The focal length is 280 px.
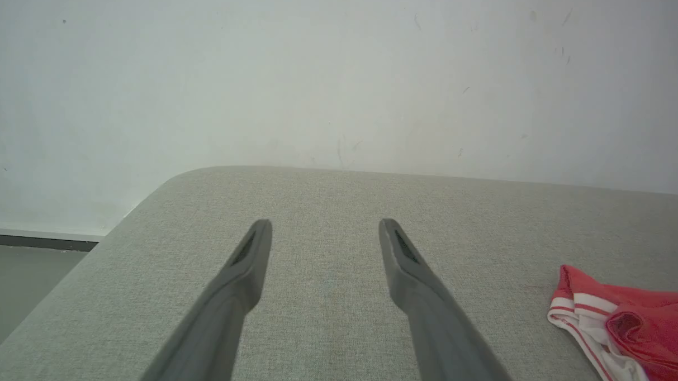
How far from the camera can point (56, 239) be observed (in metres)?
0.827

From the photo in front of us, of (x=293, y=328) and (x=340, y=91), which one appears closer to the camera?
(x=293, y=328)

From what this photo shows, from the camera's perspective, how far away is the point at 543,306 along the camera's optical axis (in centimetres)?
23.0

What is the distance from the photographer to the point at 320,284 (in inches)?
9.63

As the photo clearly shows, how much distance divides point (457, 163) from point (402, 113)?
17.8cm

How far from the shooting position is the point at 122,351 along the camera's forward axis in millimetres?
203

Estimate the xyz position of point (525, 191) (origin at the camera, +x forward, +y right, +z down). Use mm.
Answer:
(399, 269, 1)

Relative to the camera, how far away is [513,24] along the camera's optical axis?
0.472m

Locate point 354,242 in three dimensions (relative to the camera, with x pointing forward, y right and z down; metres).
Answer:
(0.292, 0.016, 0.055)

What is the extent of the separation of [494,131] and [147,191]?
83.9 cm

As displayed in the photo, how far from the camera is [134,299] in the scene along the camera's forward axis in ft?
0.783

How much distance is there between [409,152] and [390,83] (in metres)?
0.156

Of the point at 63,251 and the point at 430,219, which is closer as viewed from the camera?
the point at 430,219

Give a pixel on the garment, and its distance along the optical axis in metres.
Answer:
(639,328), 0.174 metres

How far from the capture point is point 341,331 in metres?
0.210

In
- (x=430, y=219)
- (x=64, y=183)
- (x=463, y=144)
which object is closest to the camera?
(x=430, y=219)

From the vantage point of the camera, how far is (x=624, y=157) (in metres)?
0.605
